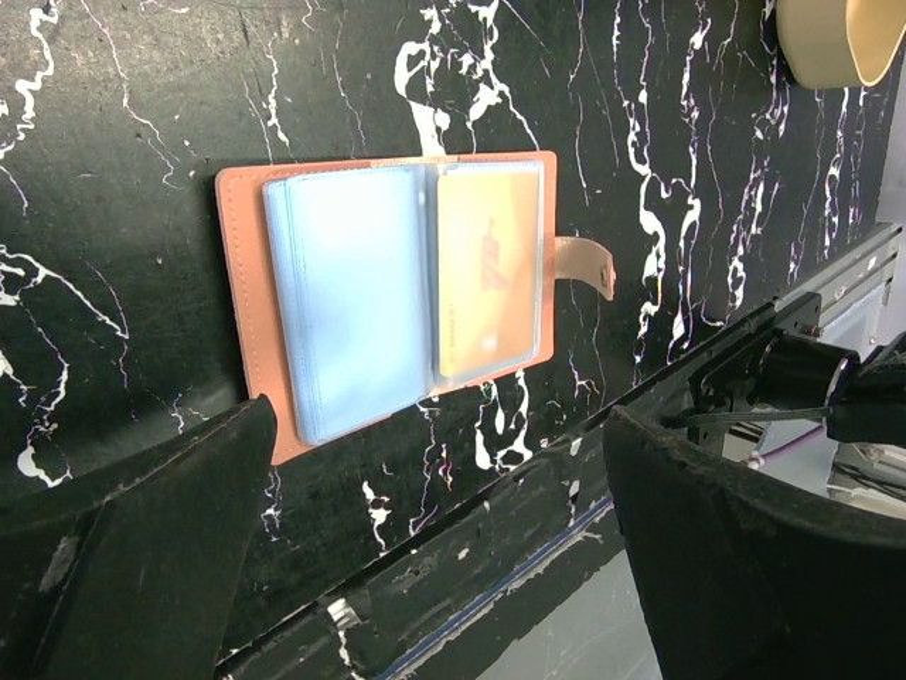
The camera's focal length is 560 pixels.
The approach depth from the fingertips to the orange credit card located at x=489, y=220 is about 111 millimeters.
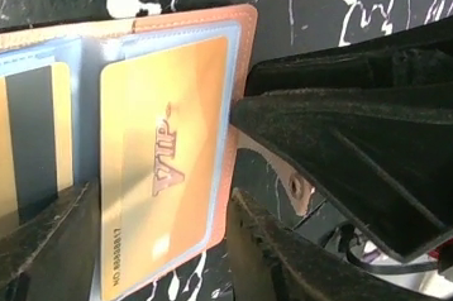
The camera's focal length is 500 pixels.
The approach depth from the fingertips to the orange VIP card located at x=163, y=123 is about 22 millimeters.
